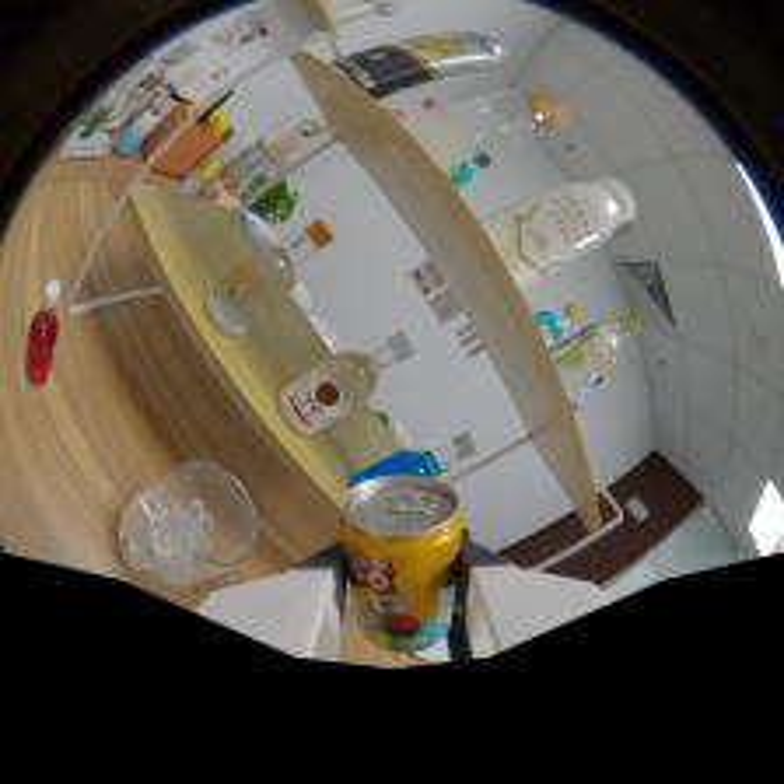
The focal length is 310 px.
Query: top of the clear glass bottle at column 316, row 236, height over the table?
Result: ~0.253 m.
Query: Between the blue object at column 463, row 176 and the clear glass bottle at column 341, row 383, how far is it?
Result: ~0.230 m.
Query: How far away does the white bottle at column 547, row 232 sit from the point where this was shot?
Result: ~0.148 m.
